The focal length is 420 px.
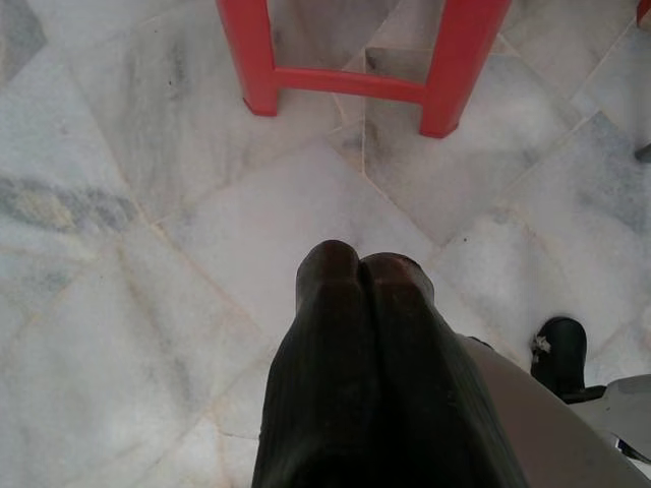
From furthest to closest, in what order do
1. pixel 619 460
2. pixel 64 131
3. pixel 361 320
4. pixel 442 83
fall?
1. pixel 64 131
2. pixel 442 83
3. pixel 619 460
4. pixel 361 320

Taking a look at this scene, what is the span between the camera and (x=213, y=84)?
66.9 centimetres

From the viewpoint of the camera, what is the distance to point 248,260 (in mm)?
648

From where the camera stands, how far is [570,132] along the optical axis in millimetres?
639

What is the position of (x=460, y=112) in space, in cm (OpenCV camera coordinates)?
(18.8, -18.7, 58.4)

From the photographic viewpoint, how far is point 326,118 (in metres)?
0.655

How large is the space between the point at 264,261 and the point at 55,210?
0.355 m

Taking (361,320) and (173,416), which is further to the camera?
(173,416)

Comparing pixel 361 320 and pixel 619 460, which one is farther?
pixel 619 460

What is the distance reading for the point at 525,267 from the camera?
24.75 inches

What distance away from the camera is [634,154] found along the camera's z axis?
25.13 inches

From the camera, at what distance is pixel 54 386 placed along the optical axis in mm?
659

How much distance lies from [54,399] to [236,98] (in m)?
0.561

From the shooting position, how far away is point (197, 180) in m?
0.660

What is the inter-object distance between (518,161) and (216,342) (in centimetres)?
54.5

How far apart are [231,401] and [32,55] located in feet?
2.161

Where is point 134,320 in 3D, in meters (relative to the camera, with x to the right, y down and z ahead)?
(-0.304, 0.120, 0.655)

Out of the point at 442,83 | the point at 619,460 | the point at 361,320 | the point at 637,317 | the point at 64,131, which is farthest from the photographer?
the point at 64,131

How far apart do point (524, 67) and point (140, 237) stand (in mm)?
662

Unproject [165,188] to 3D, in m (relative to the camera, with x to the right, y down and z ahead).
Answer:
(-0.258, -0.089, 0.662)

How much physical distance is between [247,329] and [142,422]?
221 millimetres

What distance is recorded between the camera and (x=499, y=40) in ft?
2.136

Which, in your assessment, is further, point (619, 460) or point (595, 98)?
point (595, 98)
